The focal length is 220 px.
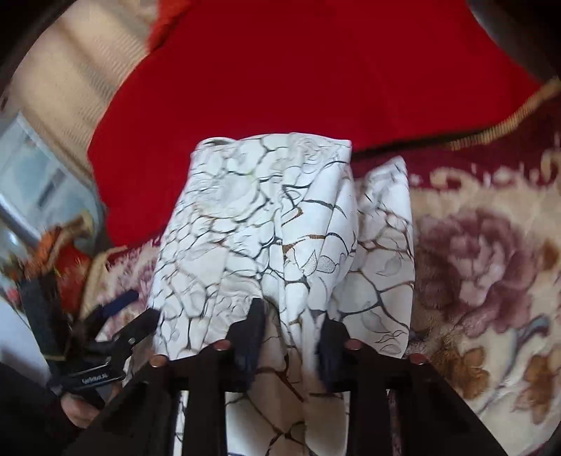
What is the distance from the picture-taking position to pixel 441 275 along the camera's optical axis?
130mm

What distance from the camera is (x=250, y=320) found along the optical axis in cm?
9.6

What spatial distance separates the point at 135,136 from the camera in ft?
1.375

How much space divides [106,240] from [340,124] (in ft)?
3.189

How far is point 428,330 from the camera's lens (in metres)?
0.115

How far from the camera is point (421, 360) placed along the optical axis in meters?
0.064

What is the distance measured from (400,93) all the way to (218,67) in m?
0.303

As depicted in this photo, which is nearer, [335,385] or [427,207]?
[335,385]

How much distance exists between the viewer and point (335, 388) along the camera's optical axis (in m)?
0.066

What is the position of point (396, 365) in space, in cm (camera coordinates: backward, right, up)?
(-6.4, 4.2, -4.4)

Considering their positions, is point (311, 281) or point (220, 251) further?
point (220, 251)

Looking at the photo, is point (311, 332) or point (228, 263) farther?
point (228, 263)

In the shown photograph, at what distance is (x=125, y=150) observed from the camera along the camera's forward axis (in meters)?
0.456

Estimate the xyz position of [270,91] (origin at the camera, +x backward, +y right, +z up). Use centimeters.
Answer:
(-25.8, -1.9, 22.9)

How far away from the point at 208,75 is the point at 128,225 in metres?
0.508

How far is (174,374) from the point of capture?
63mm

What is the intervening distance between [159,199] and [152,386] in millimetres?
481
